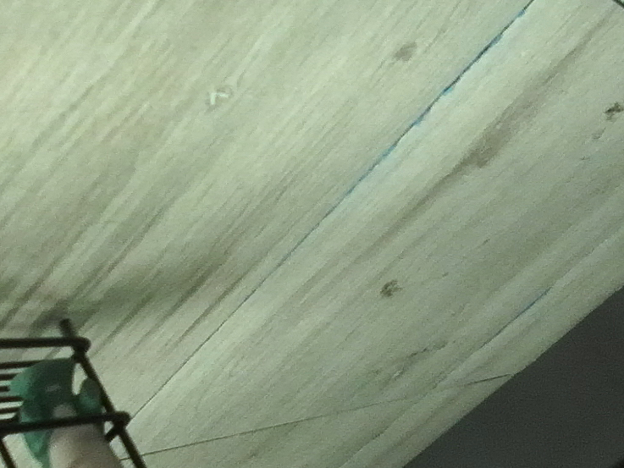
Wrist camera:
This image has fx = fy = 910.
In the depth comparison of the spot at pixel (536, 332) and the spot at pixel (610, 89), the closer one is the spot at pixel (610, 89).
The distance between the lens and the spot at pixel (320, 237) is 36.6 cm.
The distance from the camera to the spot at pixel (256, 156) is 29.3 cm.
